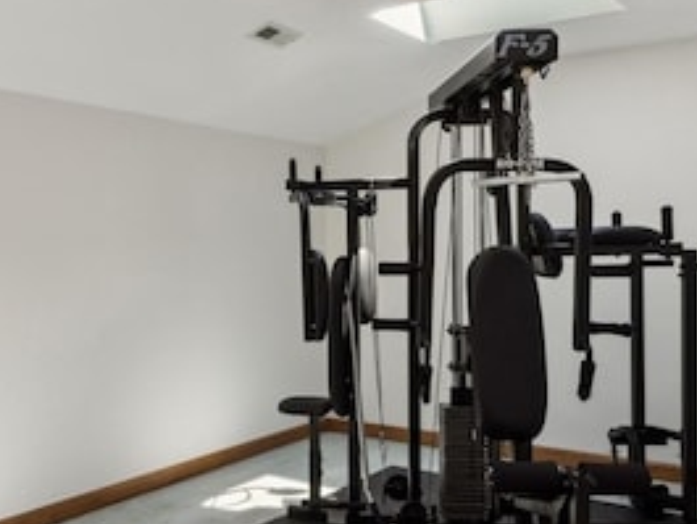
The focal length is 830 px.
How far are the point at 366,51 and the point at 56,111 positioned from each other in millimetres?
1926

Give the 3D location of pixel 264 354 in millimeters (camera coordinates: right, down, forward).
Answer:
(-650, 683, 6150)

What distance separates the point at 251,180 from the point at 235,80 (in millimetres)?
1220

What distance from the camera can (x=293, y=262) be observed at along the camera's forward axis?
6.45m

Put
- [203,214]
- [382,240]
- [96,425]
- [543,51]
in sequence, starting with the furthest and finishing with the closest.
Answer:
[382,240] → [203,214] → [96,425] → [543,51]

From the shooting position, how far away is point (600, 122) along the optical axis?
5671mm

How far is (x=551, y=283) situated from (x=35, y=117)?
353 centimetres

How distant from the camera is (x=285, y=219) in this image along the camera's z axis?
6360 mm

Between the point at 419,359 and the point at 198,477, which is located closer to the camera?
the point at 419,359

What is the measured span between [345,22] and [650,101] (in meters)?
2.12

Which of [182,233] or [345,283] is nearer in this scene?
[345,283]

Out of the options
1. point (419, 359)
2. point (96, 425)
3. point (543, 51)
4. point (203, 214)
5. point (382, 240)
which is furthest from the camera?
point (382, 240)

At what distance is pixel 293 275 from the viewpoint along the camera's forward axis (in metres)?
6.44

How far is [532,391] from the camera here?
2960 millimetres

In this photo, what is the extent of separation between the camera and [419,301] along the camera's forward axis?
11.7ft

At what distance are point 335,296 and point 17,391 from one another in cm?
174

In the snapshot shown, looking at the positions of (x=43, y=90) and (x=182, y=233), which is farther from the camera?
(x=182, y=233)

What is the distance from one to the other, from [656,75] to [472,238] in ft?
5.10

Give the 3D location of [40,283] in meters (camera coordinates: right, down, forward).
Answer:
(-1.68, 0.11, 4.32)

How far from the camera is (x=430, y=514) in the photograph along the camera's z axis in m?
4.48

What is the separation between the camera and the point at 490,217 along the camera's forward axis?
576 cm

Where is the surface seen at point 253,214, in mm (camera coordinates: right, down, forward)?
(-717, -349, 6045)

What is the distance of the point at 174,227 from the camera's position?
5.30m
